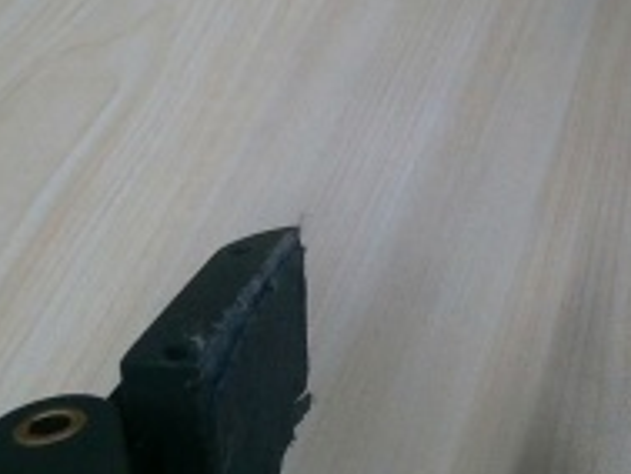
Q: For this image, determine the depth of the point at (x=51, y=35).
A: Roughly 23.8cm from the viewpoint.
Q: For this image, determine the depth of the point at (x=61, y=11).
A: Roughly 24.3cm from the viewpoint.
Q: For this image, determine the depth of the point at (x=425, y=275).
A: Roughly 17.1cm from the viewpoint.
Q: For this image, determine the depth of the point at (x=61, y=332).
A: Roughly 18.3cm from the viewpoint.
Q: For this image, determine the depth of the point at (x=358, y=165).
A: Roughly 19.2cm from the viewpoint.
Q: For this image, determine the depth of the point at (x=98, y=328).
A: Roughly 18.1cm from the viewpoint.
